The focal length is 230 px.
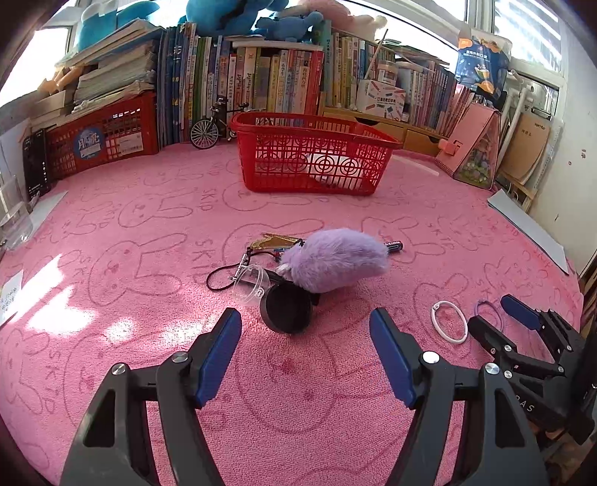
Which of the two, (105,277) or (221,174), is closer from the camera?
(105,277)

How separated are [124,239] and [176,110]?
1.118 ft

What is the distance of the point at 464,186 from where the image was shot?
46.1cm

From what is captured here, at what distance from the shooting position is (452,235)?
263 mm

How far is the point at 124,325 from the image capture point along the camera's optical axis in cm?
12.0

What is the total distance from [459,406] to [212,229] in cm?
25.6

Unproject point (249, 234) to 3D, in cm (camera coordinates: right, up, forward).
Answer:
(-4.6, 0.8, 21.0)

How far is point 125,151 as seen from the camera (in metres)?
0.365

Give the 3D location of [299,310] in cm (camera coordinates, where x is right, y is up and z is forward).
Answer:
(0.1, -4.2, 13.9)

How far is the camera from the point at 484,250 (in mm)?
246

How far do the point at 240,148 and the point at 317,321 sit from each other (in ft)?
0.665

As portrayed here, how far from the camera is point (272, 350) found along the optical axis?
128 mm

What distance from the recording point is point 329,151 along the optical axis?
0.808 ft

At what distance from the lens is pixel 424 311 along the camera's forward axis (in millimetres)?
161

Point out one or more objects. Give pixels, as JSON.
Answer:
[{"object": "pale wall", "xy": [572, 157]}]

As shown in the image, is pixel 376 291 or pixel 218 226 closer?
pixel 376 291

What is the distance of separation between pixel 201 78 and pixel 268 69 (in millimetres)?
155

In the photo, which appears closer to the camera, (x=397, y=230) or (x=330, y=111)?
(x=397, y=230)
